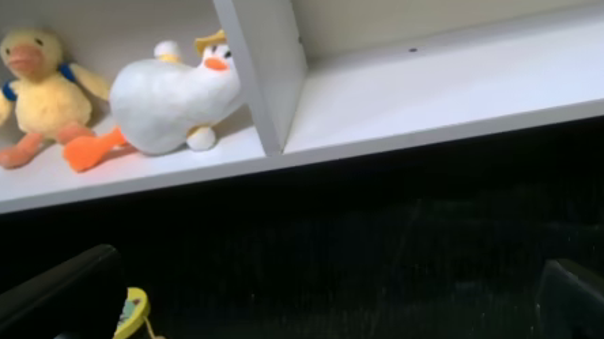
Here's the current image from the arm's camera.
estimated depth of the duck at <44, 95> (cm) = 41.9
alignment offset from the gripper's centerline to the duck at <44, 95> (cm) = 28.3 to the left, then 10.4 down
